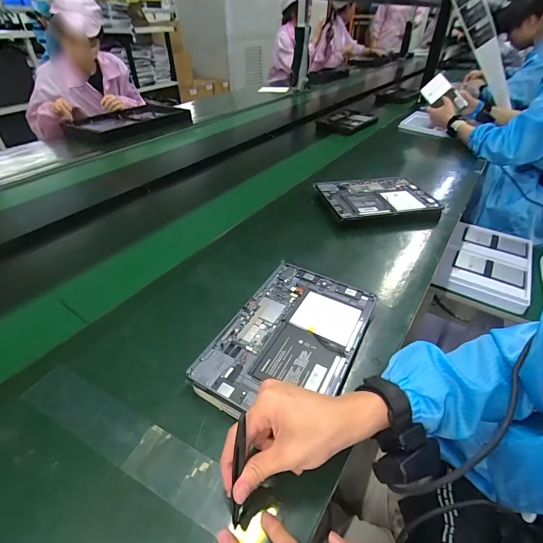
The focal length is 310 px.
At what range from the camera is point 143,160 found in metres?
1.310

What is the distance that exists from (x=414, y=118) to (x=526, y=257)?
680mm

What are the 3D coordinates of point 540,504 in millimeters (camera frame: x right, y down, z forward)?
(220, 191, 257)

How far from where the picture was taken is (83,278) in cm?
55.7

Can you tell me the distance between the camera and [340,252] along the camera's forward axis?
24.31 inches

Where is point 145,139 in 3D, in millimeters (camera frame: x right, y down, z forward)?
(-511, -535, 1270)

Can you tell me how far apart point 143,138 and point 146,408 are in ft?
3.918

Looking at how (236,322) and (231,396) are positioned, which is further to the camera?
(236,322)

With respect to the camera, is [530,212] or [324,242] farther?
[530,212]

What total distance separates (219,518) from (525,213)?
1.240 m

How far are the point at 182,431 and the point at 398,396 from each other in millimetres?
236

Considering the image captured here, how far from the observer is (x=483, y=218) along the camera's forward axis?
3.570 ft

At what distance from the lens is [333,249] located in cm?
63.5

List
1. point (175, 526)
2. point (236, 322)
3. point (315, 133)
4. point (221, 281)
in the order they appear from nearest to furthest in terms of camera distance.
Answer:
point (175, 526)
point (236, 322)
point (221, 281)
point (315, 133)

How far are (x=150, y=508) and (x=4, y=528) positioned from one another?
5.12 inches

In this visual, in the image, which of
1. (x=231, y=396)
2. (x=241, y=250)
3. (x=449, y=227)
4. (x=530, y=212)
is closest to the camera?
(x=231, y=396)

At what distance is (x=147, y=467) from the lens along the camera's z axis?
0.323 m

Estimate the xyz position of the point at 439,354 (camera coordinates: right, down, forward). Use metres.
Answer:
(0.182, 0.090, 0.339)

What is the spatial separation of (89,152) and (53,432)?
1.160m

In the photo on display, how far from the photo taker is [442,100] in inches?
44.52

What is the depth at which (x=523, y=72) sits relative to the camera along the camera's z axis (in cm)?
137.8

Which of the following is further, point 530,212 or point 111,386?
point 530,212

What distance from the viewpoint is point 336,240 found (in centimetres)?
65.7
